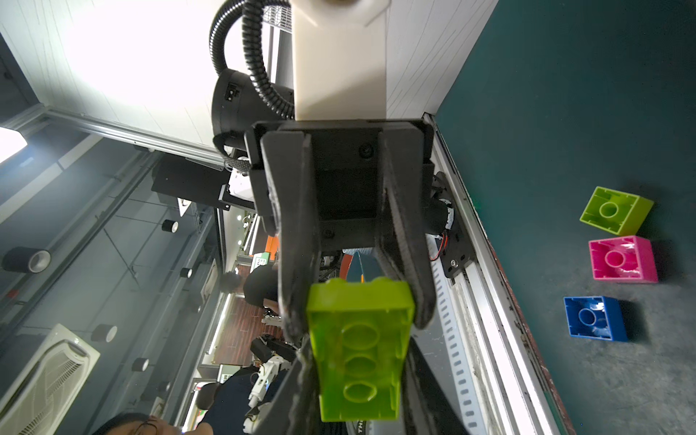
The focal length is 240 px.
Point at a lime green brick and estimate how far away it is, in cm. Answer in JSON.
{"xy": [365, 393], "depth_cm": 8.3}
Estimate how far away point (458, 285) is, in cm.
38.4
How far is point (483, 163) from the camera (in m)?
0.397
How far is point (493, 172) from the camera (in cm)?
37.3
